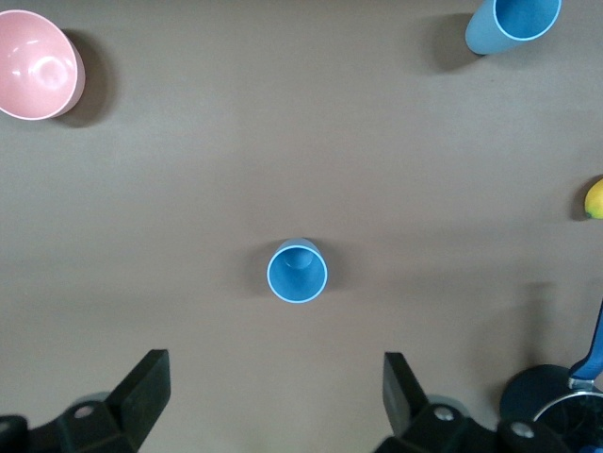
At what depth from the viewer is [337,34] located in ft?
1.71

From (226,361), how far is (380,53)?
54.4 cm

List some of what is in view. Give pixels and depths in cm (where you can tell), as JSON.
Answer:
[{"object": "pink bowl", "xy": [37, 64], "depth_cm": 52.3}, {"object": "sky-blue cup", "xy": [297, 270], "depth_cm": 58.1}, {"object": "yellow fruit", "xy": [594, 199]}, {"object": "dark lidded pot", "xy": [555, 405], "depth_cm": 53.4}]

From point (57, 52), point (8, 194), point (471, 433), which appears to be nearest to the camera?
point (471, 433)

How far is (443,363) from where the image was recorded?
61.5 centimetres

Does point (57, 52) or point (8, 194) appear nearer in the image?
point (57, 52)

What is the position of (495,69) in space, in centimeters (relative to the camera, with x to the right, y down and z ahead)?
(27.9, -23.1, 52.7)

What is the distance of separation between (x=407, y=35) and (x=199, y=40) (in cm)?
29.9

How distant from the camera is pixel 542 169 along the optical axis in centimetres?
55.4

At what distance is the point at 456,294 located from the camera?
592 millimetres

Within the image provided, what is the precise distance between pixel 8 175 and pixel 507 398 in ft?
2.88

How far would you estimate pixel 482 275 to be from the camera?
585 mm

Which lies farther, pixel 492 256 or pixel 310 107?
pixel 492 256

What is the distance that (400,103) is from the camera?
1.760 feet

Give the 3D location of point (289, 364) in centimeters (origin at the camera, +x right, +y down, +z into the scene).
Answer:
(-2.4, 23.1, 61.6)

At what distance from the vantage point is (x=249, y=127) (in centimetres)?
54.4

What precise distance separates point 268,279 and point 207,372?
10.11 inches

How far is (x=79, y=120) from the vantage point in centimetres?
54.3
